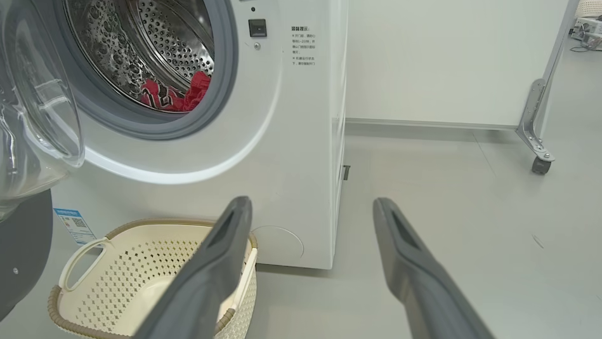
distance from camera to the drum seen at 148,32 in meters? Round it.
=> 0.81
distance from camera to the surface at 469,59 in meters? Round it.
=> 0.97
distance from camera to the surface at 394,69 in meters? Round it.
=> 1.02
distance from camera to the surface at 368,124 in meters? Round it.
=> 1.28
